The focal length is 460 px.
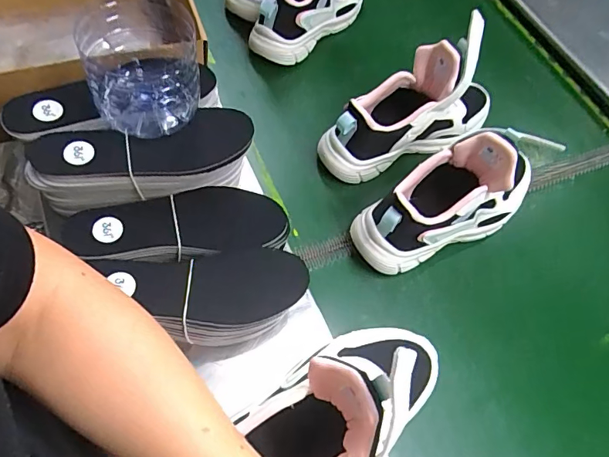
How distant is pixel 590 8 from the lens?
2.672 ft

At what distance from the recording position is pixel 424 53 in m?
0.540

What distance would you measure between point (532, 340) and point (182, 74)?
47.5cm

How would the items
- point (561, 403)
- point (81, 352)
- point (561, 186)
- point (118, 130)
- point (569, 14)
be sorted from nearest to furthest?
point (81, 352)
point (118, 130)
point (561, 403)
point (561, 186)
point (569, 14)

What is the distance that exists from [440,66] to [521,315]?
0.996 feet

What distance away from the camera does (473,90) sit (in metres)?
0.620

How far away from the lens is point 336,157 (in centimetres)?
56.4

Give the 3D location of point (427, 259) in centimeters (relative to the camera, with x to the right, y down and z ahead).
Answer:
(14.4, 3.7, 54.6)

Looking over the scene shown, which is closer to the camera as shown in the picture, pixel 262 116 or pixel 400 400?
pixel 400 400

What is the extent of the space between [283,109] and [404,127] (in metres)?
0.182

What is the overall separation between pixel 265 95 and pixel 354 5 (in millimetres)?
207

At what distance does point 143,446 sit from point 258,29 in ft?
1.825

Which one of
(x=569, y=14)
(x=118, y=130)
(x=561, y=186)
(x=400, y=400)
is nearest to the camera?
(x=400, y=400)

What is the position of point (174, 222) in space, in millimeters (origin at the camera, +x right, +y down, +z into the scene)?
(-127, -6, 437)

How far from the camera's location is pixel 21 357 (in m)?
0.226

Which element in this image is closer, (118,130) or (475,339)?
(118,130)

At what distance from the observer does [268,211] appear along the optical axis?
0.461 m

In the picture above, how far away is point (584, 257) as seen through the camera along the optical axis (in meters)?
0.576

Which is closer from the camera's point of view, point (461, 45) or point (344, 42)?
point (461, 45)

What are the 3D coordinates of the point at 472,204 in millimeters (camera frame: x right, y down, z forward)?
(176, -26, 490)

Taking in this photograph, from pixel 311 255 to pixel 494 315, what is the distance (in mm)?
224

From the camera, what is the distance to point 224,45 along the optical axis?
0.701 metres

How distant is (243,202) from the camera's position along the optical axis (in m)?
0.467
